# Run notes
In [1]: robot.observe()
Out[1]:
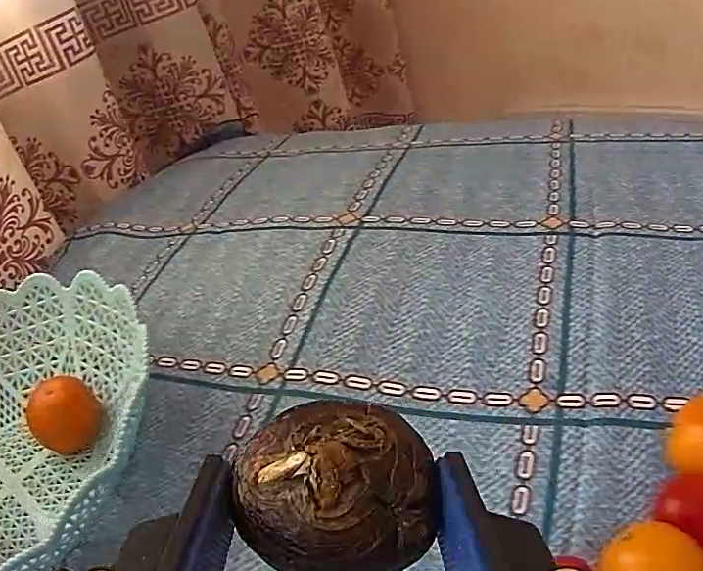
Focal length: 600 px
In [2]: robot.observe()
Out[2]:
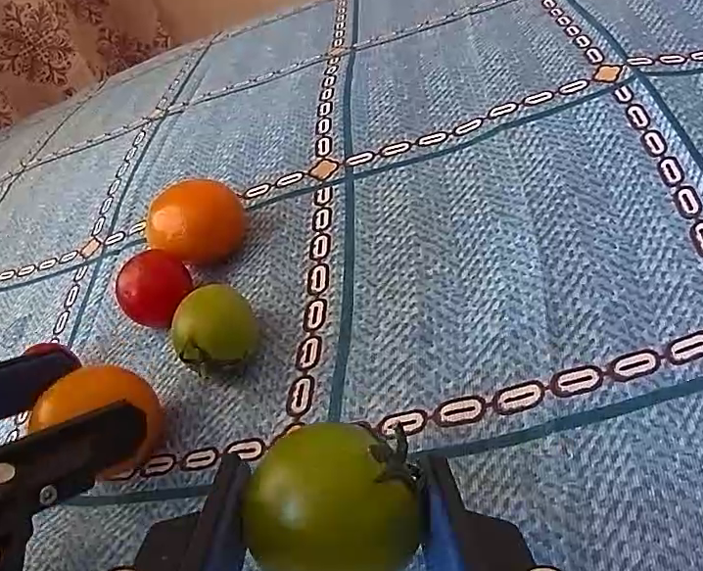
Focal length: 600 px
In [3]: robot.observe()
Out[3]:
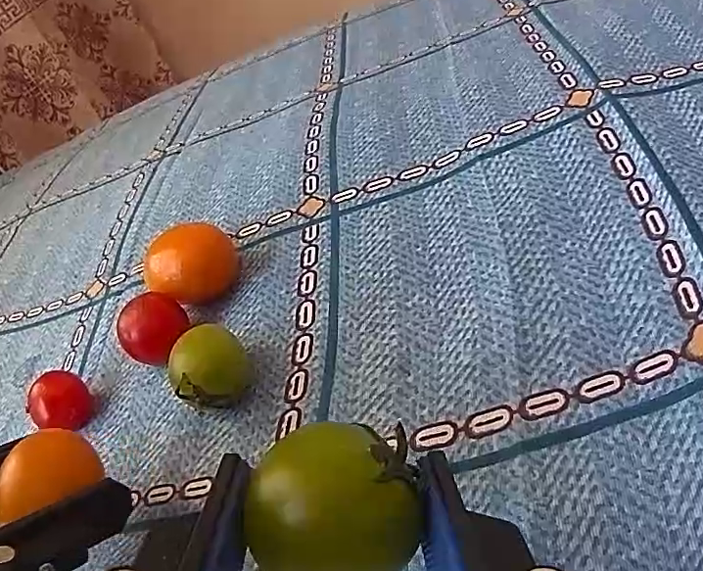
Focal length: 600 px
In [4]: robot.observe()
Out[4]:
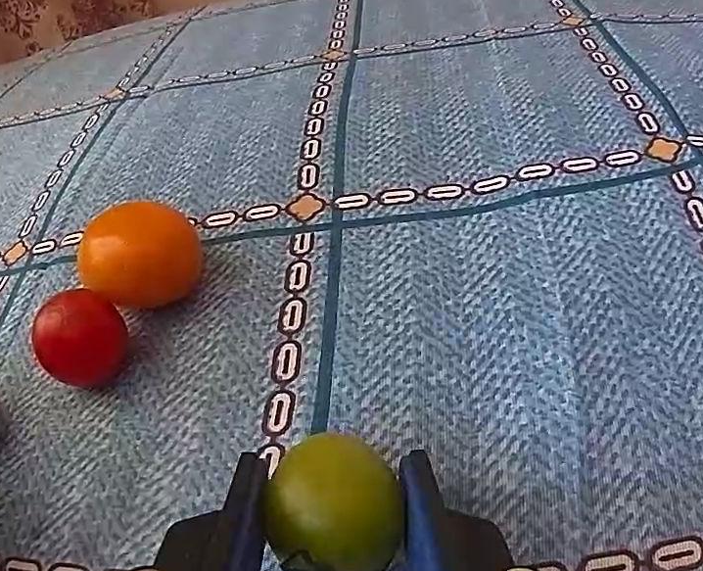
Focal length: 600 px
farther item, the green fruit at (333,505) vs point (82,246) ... Point (82,246)
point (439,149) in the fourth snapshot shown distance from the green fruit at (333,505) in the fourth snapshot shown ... 5.9 inches
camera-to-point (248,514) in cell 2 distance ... 4.1 inches
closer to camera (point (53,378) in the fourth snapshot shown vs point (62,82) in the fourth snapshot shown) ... Point (53,378) in the fourth snapshot shown
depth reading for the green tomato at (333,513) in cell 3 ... 3.9 inches
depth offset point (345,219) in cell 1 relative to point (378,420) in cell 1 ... 10.7 inches
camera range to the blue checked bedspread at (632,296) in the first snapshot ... 10.7 inches
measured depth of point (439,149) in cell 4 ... 8.6 inches
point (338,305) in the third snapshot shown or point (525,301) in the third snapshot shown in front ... Point (525,301) in the third snapshot shown
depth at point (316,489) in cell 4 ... 4.1 inches
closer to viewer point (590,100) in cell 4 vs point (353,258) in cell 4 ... Point (353,258) in cell 4
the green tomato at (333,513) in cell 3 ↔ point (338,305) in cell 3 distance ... 4.8 inches
